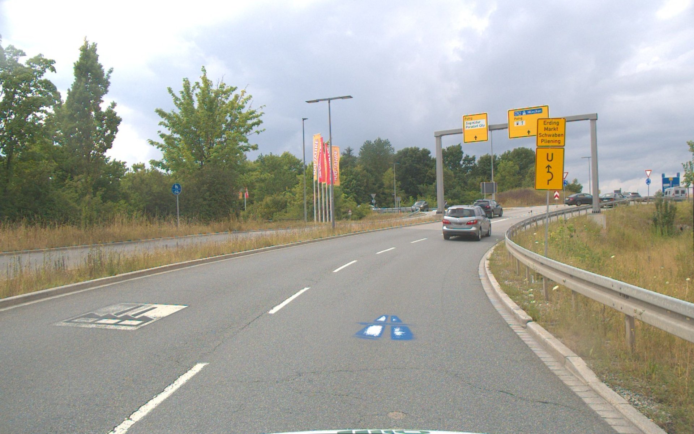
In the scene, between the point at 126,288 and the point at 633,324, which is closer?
the point at 633,324

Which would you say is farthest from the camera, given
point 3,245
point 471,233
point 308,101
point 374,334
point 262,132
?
point 262,132

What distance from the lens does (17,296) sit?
939 centimetres

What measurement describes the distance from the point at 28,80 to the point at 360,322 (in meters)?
22.5

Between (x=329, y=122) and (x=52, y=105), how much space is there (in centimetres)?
1298

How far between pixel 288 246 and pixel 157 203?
1419 cm

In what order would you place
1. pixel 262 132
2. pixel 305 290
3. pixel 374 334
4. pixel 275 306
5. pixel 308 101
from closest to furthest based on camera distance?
pixel 374 334 < pixel 275 306 < pixel 305 290 < pixel 308 101 < pixel 262 132

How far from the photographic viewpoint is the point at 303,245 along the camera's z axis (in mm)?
23510

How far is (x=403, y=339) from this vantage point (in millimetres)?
7225

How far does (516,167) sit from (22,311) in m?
9.80

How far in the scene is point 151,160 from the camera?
1601 inches

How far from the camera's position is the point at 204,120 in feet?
126

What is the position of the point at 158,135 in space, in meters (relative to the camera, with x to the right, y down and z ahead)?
(-13.63, -5.24, 40.87)

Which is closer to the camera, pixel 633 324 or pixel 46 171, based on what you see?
pixel 633 324

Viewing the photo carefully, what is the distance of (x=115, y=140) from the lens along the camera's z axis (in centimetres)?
2470

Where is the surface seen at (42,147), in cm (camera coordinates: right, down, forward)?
(-1665, -338, 3136)

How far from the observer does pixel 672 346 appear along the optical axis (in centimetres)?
621

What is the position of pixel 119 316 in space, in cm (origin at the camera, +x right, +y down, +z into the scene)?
(-331, 139, 829)

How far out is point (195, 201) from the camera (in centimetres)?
3604

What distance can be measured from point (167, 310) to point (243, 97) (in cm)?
3283

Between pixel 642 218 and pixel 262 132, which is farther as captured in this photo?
pixel 642 218

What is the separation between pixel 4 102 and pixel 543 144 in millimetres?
23291

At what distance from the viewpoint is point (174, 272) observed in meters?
13.5
